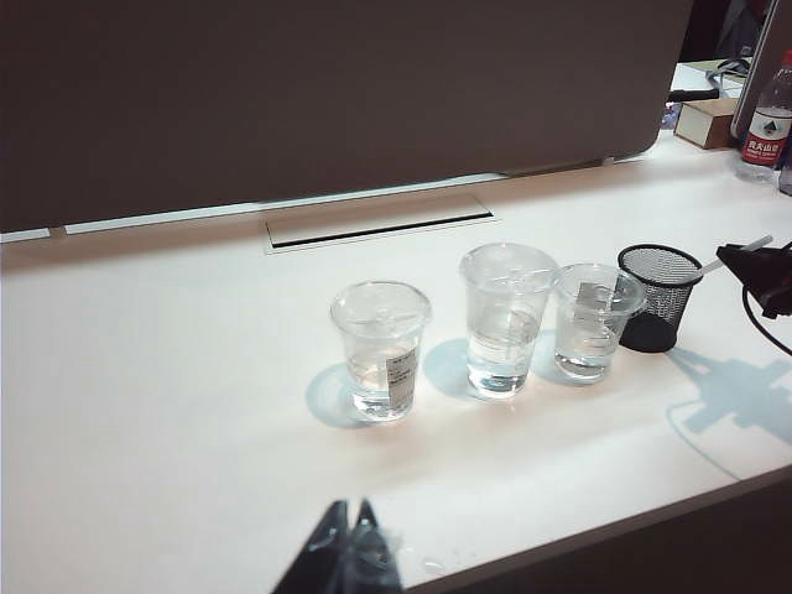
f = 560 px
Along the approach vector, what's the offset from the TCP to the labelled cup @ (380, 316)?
0.383 metres
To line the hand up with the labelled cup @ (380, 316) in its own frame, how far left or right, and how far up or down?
left by 0.019 metres / down by 0.188 metres
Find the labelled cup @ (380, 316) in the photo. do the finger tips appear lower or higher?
lower
